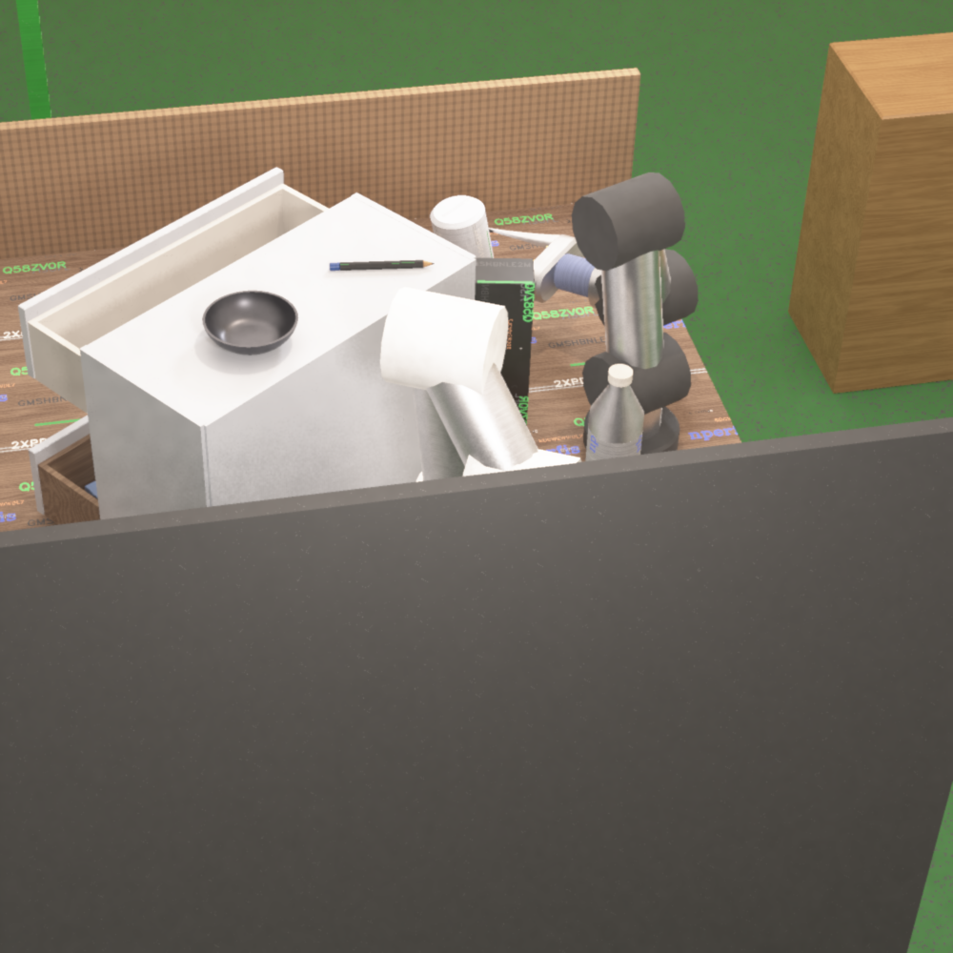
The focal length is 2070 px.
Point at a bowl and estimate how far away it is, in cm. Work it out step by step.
Pixel: (250, 321)
Edge pixels: (202, 323), (296, 323)
Apparent span = 296 − 202 = 94 px
Actual span ≈ 10.7 cm
Depth = focal length × actual span ÷ apparent span = 2070 × 10.7 ÷ 94 = 235.6 cm
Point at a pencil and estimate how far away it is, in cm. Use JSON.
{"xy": [379, 265], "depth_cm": 246.9}
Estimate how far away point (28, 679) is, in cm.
186.0
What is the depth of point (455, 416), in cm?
216.9
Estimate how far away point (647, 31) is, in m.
5.164
